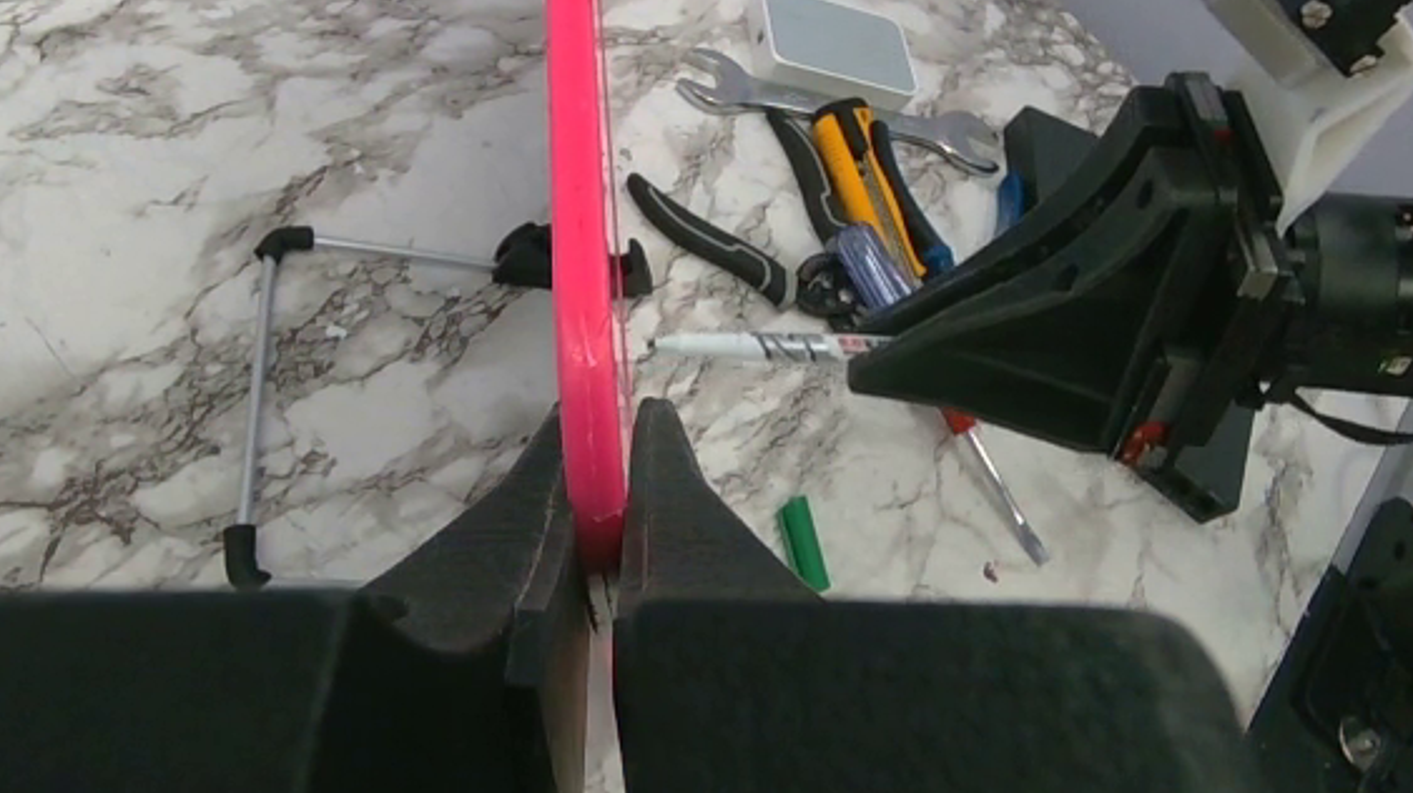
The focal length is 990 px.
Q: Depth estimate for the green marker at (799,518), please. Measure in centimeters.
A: 43.4
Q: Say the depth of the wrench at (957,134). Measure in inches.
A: 25.0
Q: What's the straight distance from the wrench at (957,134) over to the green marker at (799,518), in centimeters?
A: 31.3
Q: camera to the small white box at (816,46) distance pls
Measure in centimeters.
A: 59.5
